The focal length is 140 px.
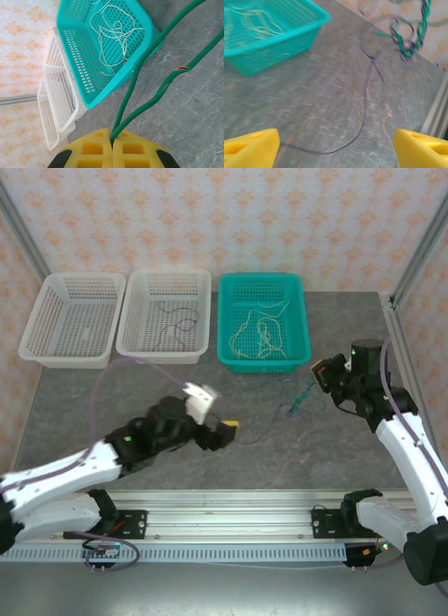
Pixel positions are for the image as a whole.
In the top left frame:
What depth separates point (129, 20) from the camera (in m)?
0.345

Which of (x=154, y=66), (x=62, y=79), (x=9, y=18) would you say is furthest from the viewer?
(x=62, y=79)

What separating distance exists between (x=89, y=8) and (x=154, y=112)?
39.5 centimetres

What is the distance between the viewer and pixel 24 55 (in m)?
0.590

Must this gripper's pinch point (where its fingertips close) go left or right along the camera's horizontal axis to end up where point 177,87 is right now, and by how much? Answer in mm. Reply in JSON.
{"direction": "right", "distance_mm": 128}

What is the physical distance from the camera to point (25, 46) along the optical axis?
550mm

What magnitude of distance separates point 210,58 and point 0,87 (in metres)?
0.874

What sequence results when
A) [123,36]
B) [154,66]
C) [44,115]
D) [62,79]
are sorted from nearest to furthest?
[154,66] < [123,36] < [62,79] < [44,115]

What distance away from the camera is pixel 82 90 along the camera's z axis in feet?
1.212

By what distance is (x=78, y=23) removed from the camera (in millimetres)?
487

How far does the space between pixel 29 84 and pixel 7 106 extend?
0.621ft

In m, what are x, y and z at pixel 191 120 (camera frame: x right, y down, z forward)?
(0.148, 0.071, 0.256)

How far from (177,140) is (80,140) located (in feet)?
0.895

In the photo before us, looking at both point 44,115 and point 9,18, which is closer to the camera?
point 9,18

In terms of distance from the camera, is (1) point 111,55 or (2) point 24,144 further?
(2) point 24,144

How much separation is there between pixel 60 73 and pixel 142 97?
1.633 feet

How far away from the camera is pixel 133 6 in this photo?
20.5 cm

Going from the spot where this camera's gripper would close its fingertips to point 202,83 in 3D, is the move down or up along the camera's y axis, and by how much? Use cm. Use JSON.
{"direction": "up", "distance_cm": 3.4}

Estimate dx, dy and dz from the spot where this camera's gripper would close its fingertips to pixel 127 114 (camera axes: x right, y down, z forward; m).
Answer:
(0.040, 0.054, 0.296)

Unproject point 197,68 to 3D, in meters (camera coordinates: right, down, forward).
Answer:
(0.149, -0.025, 0.242)

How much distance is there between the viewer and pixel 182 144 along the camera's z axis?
0.274m

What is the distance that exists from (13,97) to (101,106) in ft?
2.064

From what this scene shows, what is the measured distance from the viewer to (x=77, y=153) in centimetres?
6.2

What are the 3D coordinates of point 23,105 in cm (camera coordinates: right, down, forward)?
(-54.7, 14.0, 82.7)

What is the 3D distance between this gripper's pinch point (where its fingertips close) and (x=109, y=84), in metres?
0.179

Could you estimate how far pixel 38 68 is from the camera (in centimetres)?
68.8

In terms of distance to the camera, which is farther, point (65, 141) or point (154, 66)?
point (65, 141)
